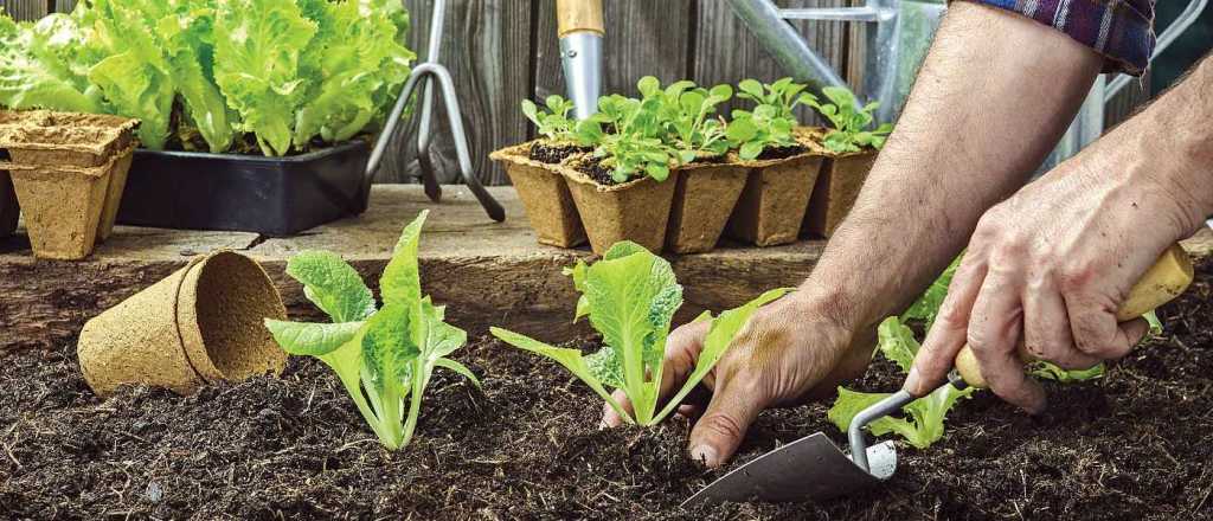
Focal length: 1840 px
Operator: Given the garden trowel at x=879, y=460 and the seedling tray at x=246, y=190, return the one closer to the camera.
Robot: garden trowel
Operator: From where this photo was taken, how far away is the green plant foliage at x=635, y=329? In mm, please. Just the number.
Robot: 928
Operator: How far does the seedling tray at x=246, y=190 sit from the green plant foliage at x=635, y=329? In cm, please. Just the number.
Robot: 35.2
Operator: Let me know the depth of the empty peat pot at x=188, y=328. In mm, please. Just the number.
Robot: 991
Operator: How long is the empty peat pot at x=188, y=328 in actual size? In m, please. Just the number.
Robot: 0.115
